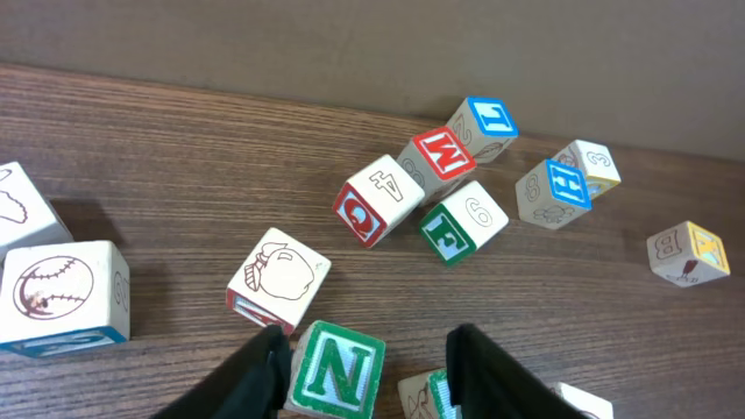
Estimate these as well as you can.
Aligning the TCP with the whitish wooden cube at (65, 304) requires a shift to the left.
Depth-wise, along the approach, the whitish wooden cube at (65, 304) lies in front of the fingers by 1 inch.
